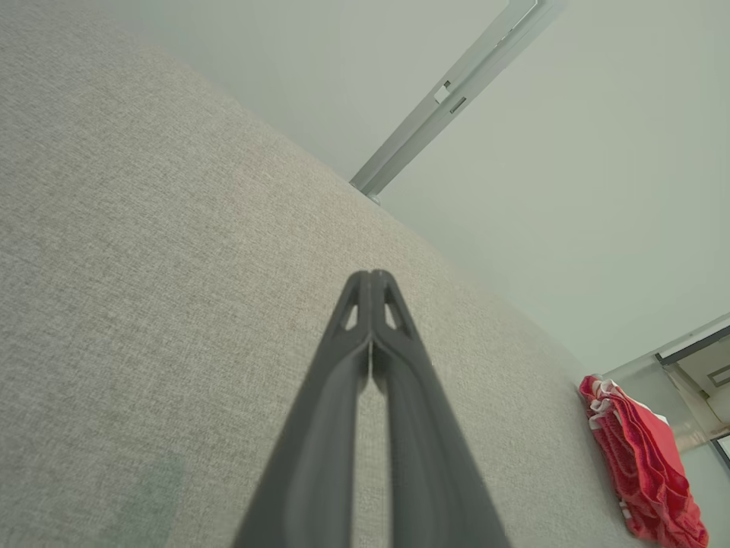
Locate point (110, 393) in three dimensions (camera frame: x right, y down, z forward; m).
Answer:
(-0.107, 0.050, 0.153)

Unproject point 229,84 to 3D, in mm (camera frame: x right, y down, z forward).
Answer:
(-238, -334, 632)

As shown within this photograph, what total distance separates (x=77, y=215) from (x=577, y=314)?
111.1 cm

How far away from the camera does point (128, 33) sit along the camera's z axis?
314 millimetres

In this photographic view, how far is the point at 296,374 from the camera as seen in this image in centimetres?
21.9

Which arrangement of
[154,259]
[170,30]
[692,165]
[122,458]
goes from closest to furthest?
[122,458], [154,259], [170,30], [692,165]

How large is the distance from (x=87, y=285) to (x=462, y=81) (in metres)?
0.651

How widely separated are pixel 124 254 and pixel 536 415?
1.293 ft

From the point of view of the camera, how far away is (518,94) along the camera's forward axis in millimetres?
649

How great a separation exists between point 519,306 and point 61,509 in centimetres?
101.2

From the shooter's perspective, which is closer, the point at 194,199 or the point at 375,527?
the point at 375,527

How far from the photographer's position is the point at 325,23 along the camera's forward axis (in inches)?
22.50

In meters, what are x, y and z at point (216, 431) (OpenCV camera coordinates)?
(-0.069, 0.074, 0.173)

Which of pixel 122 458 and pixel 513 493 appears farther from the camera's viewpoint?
pixel 513 493

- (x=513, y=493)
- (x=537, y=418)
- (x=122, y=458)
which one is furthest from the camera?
(x=537, y=418)

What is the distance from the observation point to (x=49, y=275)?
0.159 metres

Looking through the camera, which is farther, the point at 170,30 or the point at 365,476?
the point at 170,30

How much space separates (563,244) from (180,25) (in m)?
0.882

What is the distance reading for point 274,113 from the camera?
0.664 meters

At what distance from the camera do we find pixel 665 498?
1.185 ft

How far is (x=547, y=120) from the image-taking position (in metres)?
0.678

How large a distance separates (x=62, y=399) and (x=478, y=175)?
0.750 meters

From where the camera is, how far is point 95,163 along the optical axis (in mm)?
207
